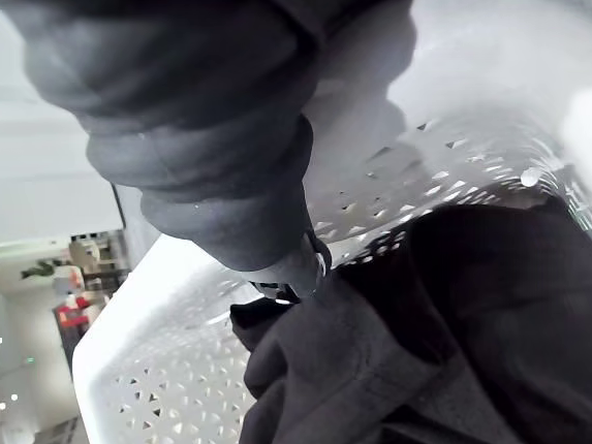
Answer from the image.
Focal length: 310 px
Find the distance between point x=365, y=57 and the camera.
Looks like 6.9cm.
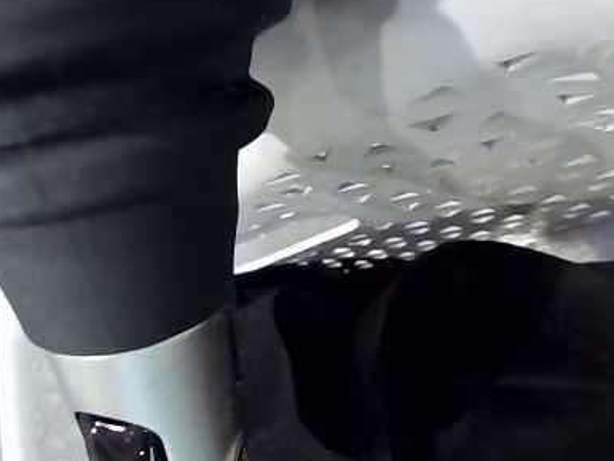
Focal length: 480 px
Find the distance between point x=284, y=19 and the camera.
Looks like 7.3cm.
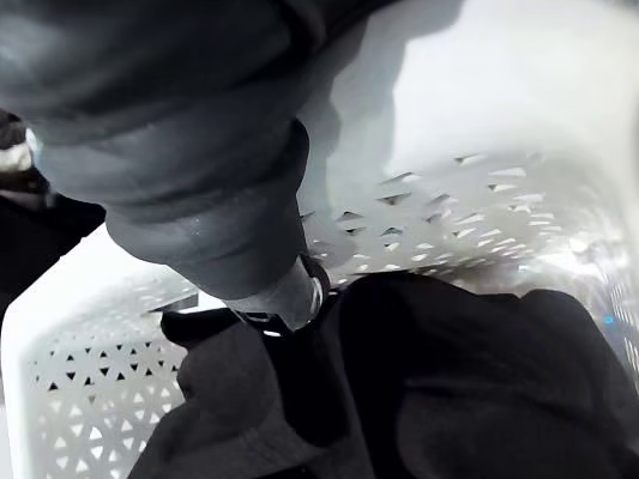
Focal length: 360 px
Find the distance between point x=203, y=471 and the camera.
Looks like 13.0cm.
